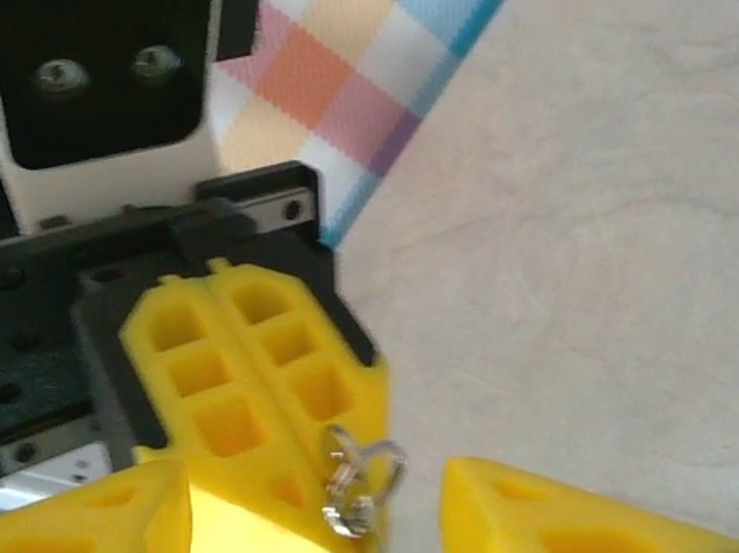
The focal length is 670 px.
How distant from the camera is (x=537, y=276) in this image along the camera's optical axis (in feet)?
1.718

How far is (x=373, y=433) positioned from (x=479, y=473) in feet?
0.122

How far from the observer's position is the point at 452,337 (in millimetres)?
563

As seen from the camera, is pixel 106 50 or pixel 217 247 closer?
pixel 106 50

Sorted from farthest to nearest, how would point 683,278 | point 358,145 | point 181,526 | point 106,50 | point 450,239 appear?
1. point 358,145
2. point 450,239
3. point 683,278
4. point 106,50
5. point 181,526

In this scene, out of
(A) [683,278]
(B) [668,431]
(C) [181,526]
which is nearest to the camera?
(C) [181,526]

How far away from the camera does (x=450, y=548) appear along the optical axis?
92mm

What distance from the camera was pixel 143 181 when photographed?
156 mm

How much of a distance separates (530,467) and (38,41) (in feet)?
1.375

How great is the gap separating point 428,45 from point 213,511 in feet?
2.491

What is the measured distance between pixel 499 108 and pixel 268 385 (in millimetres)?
578

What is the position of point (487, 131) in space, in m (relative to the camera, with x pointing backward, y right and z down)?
(-0.649, 0.112, -0.139)

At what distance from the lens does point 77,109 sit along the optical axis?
0.120 meters

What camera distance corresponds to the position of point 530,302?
1.701 ft

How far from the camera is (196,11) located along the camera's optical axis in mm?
119

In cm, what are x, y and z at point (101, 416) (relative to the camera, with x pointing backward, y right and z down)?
(-12.9, -5.3, 2.8)

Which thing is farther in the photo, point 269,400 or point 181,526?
point 269,400

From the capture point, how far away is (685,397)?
1.321ft

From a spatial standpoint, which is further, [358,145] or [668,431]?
[358,145]

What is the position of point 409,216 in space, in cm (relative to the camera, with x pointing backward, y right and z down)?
(-68.4, 3.9, -6.1)

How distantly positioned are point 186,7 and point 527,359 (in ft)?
1.380

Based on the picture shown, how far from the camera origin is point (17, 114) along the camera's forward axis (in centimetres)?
11.4

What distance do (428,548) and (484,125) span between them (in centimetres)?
38.6
